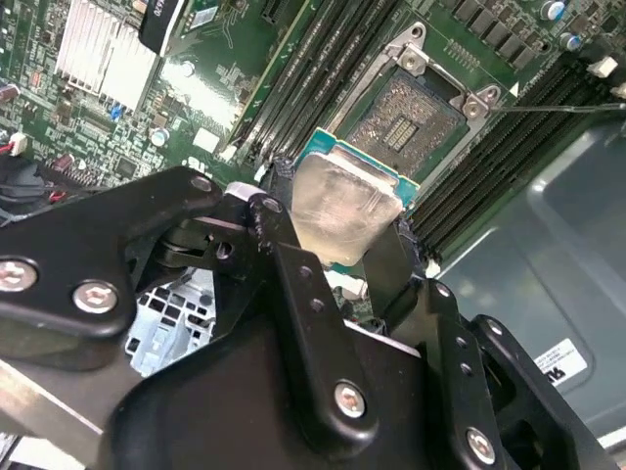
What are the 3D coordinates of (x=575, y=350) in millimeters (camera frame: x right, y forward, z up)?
(122, 177, -54)

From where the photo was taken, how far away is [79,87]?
0.701 feet

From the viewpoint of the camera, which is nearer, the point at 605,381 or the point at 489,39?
the point at 605,381

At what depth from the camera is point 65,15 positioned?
198 millimetres

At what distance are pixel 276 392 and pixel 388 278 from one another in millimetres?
80

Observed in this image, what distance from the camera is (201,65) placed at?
0.211 metres

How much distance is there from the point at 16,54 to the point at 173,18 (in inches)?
5.29

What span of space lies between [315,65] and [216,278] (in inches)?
5.76

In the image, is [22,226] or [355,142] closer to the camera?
[22,226]

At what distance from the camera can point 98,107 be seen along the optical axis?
225mm

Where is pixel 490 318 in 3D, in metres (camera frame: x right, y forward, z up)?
(0.053, 0.115, -0.025)

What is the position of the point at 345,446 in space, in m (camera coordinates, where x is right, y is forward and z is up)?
(0.005, 0.057, -0.032)

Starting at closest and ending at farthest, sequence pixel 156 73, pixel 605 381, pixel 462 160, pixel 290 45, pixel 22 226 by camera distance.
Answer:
pixel 22 226 → pixel 605 381 → pixel 290 45 → pixel 156 73 → pixel 462 160

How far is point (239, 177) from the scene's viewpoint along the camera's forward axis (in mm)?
250

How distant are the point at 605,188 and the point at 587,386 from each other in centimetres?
10.6

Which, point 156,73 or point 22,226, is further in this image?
point 156,73

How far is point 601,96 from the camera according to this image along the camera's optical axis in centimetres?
21.2

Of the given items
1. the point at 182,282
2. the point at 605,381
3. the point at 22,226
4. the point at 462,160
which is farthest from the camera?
the point at 182,282

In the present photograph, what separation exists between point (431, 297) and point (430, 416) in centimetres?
4.4

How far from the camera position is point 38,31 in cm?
20.3

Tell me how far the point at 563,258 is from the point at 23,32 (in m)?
0.310

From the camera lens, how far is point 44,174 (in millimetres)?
247

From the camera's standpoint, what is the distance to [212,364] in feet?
0.209
